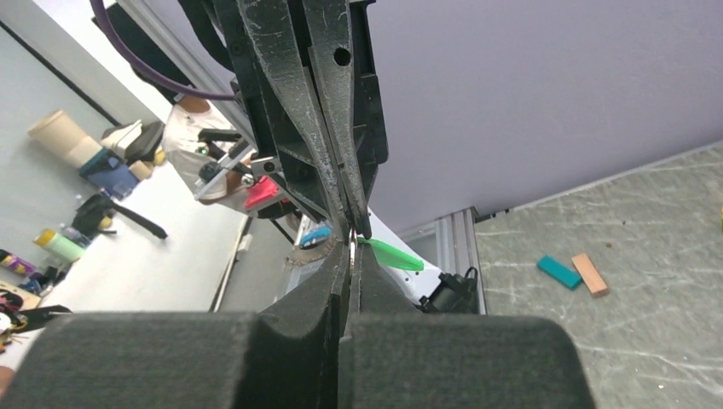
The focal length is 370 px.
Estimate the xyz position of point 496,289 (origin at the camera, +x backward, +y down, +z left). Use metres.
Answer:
(-0.687, 0.161, -0.239)

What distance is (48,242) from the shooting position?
6.663 ft

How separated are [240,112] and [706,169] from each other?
2.731 feet

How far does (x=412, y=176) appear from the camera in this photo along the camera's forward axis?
81.6 cm

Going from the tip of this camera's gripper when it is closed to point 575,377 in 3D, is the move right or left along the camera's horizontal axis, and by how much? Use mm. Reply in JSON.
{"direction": "right", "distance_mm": 23}

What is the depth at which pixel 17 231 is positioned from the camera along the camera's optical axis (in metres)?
2.03

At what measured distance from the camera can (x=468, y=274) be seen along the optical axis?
73.1 centimetres

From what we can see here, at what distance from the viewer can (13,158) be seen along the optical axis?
215.7 cm

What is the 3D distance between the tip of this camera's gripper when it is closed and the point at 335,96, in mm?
65

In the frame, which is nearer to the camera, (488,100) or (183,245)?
(488,100)

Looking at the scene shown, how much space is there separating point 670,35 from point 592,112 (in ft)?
0.49

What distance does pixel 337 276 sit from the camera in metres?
0.10

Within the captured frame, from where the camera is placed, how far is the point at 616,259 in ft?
1.98

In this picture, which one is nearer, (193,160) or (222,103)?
(222,103)

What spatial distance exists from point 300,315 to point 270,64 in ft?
0.40

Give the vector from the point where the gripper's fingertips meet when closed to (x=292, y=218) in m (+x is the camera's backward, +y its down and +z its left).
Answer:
(-1.627, 0.057, 0.359)

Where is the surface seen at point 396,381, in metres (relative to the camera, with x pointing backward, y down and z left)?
(-0.030, 0.014, -0.002)

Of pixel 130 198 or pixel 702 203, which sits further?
pixel 130 198

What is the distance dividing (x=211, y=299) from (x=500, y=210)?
2.49 meters

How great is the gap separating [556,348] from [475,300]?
0.65 m

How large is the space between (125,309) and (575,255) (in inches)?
96.15

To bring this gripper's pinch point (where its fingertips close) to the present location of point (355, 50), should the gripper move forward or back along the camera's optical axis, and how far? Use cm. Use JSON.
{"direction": "forward", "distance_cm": 3.8}

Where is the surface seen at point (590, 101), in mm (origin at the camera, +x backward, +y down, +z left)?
(-657, -181, -398)

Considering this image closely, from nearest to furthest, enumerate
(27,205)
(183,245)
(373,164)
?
(373,164), (27,205), (183,245)

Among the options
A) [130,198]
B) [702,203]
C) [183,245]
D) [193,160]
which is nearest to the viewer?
[702,203]

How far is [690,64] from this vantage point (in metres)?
0.60

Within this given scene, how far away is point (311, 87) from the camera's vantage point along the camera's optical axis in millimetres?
160
